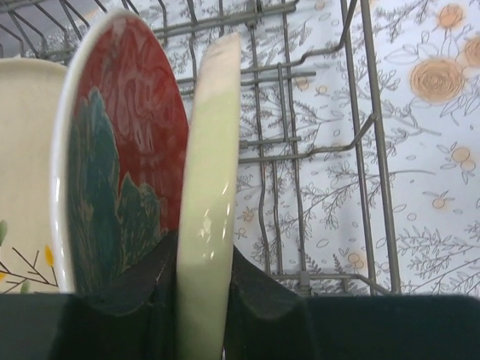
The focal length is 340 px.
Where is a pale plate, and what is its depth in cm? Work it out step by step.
Location: (205, 229)
Edges: (181, 214), (232, 217)
Size in the image = √((232 - 181)² + (217 - 214)²) = 51 px
Real size ≈ 1.3 cm
Depth = focal length × real size / size in the image = 340 × 1.3 / 51 = 8.7 cm
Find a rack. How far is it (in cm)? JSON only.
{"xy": [13, 29], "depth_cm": 36.1}
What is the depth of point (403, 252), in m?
0.27
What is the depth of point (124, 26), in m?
0.16
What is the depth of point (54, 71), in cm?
22.5
